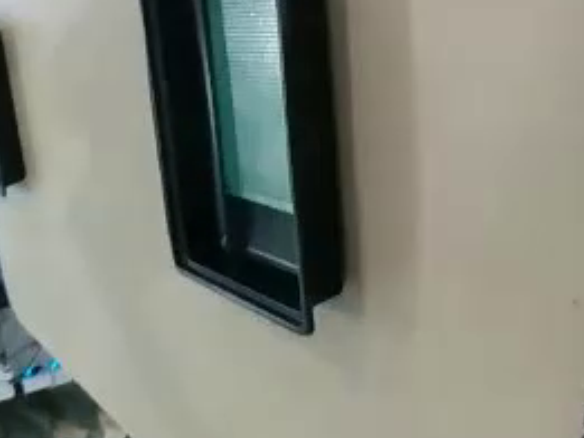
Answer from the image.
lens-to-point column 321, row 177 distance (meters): 0.36
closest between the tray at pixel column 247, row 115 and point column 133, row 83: tray at pixel column 247, row 115
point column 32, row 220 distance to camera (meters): 0.83
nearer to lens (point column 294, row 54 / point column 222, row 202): point column 294, row 54
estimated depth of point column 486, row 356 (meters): 0.31
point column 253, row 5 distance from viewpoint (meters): 0.39
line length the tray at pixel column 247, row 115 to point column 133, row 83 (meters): 0.15
